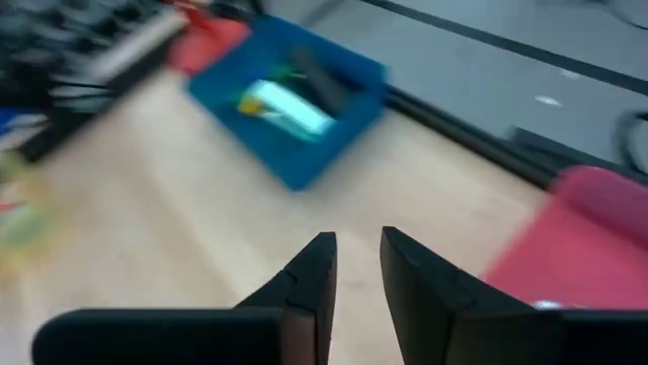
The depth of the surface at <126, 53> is 696 millimeters.
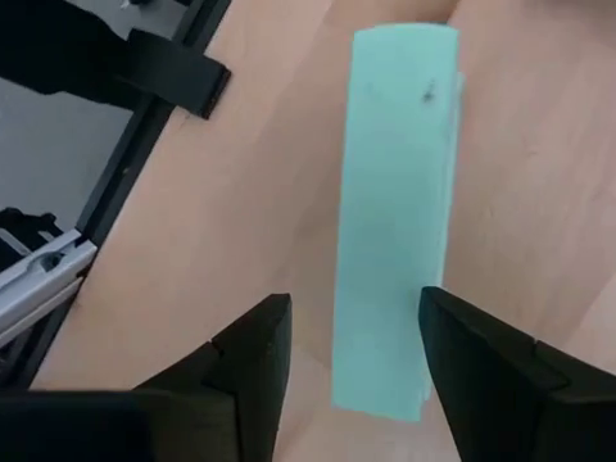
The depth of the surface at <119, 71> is 196 millimeters.
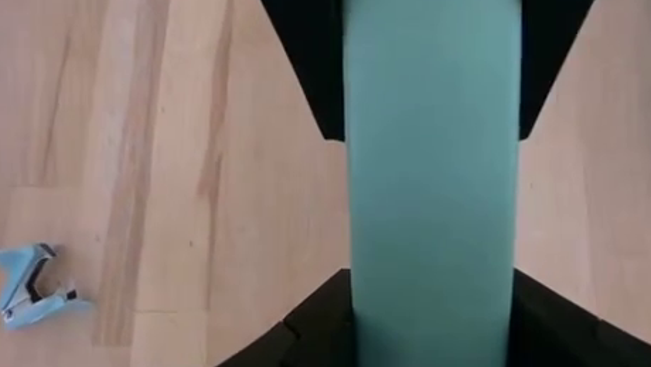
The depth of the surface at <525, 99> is 78 millimeters.
